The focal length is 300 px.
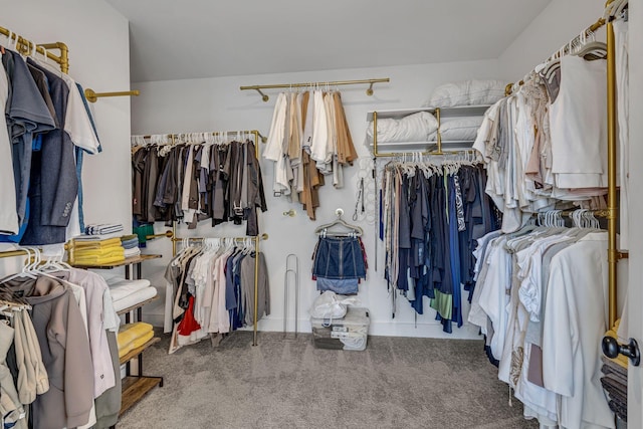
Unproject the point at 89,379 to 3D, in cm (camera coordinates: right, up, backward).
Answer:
(-99, -70, -128)

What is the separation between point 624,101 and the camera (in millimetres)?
1083

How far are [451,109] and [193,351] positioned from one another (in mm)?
3075

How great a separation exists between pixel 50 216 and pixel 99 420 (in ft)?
3.39

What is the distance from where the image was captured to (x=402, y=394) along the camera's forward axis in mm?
2035

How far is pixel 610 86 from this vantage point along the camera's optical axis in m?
1.14

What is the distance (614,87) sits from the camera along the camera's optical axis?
1143 millimetres

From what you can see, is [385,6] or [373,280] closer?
[385,6]

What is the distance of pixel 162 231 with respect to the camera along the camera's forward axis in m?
3.24

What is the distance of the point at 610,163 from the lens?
1.17 m

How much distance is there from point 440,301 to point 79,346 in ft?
7.83

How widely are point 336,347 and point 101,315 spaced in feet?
6.06

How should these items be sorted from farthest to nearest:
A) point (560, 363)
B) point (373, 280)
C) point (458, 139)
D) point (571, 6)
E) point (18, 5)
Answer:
point (373, 280), point (458, 139), point (571, 6), point (18, 5), point (560, 363)

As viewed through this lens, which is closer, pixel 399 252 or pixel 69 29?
pixel 69 29

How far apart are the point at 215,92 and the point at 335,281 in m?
2.33

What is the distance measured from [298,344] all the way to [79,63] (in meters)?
2.69

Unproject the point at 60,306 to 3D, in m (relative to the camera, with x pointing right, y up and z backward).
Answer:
(-1.08, -0.38, -1.24)

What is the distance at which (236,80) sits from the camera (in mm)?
3164

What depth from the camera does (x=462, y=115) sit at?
2.69m

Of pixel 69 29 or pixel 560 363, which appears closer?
pixel 560 363

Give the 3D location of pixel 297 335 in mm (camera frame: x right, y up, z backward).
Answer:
(-237, -1211, -3006)

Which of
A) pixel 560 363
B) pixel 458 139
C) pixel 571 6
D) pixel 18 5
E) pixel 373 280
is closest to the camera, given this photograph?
pixel 560 363

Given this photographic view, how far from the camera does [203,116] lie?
3215 mm
